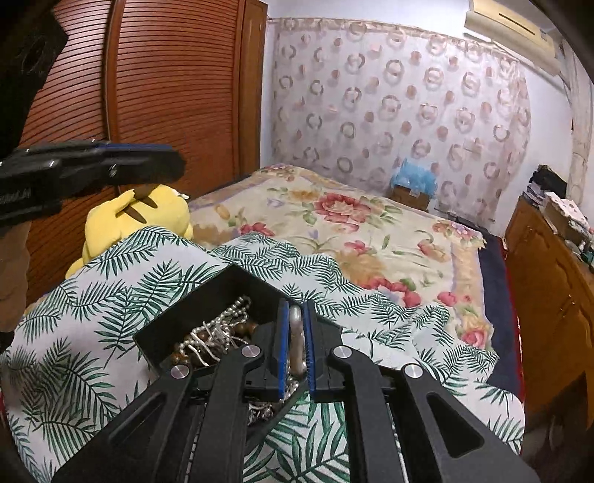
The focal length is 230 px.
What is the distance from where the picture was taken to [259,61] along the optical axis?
4.992 feet

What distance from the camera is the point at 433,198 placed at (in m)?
1.65

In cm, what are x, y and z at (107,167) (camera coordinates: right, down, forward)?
(-8.3, -3.6, 6.9)

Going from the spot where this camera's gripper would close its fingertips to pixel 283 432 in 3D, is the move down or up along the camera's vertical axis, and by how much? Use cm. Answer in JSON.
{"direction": "down", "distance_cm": 11.6}

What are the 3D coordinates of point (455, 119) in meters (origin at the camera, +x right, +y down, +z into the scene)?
(1.236, -1.021, 1.230)

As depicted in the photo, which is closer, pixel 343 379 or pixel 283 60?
pixel 343 379

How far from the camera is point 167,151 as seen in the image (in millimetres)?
94

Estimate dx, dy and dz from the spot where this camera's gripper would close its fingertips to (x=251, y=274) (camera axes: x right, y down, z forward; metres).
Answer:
(-0.043, -0.014, 0.087)

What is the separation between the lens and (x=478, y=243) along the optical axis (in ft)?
2.97

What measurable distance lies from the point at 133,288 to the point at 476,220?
2.17 metres

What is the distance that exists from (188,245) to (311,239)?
0.56 meters

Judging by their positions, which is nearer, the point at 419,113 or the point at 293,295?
the point at 293,295

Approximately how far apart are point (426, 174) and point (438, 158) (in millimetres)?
182

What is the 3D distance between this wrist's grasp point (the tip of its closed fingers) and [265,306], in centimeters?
9.8

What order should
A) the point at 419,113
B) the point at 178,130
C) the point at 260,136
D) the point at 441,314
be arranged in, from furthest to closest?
the point at 260,136
the point at 419,113
the point at 178,130
the point at 441,314

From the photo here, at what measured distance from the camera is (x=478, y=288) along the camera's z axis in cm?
67.2

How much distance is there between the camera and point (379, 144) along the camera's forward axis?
166.9 centimetres

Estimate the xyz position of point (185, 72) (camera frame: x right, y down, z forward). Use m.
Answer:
(-0.485, -0.783, 0.687)

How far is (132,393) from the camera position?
5.91 inches

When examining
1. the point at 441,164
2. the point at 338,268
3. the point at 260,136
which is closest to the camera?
the point at 338,268

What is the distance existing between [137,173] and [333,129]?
201.6cm

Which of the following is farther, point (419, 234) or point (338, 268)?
point (419, 234)

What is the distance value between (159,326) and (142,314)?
0.297 ft

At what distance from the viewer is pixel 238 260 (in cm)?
68.1

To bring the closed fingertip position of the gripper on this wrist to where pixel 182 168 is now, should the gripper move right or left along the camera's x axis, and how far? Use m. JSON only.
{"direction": "left", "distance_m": 0.061}

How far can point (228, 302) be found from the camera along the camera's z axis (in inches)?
9.58

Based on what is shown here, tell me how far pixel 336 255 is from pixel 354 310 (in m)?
0.24
